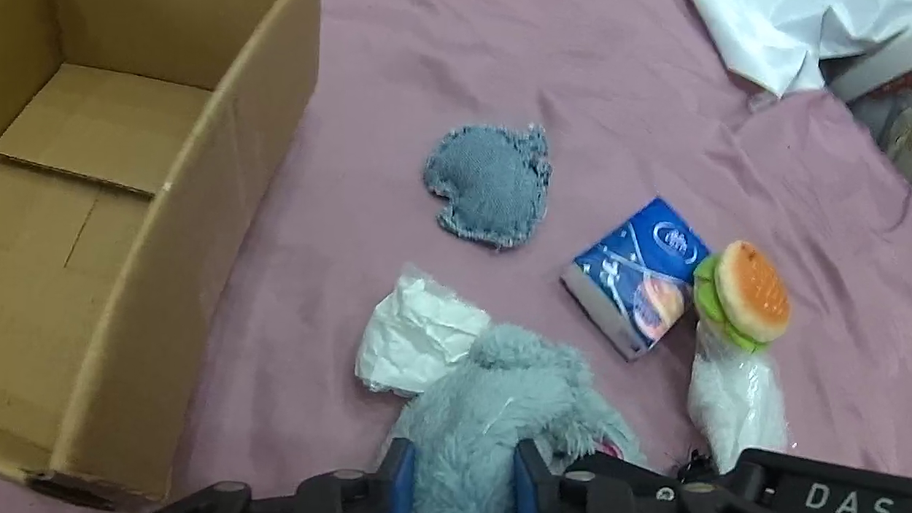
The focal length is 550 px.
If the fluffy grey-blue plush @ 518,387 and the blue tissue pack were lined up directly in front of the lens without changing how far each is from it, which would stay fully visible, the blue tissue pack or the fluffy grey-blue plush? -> the fluffy grey-blue plush
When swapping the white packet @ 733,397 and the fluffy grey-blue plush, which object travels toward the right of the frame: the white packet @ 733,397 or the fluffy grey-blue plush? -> the fluffy grey-blue plush
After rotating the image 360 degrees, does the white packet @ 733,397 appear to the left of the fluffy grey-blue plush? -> no
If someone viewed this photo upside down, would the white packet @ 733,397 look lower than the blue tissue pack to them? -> no
